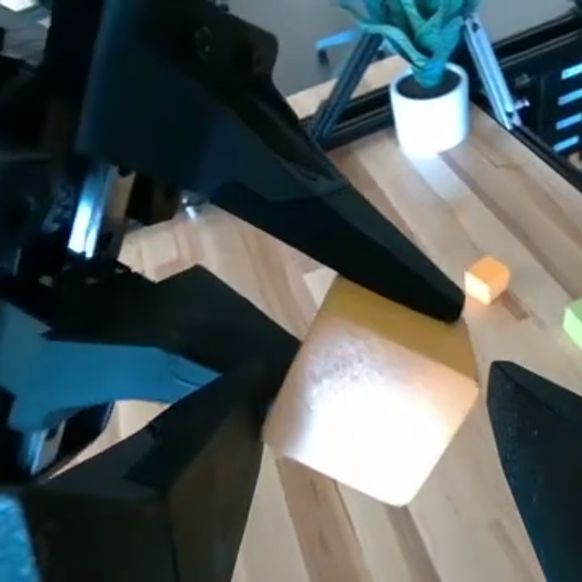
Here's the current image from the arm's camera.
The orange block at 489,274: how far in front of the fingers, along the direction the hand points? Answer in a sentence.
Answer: For the fingertips to be even with the orange block at 489,274, the arm must advance 0.379 meters.
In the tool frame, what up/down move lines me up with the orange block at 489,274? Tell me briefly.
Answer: Shift 0.095 meters down.
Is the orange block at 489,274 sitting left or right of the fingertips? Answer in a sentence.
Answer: Aligning the TCP with the orange block at 489,274 requires a shift to the right.
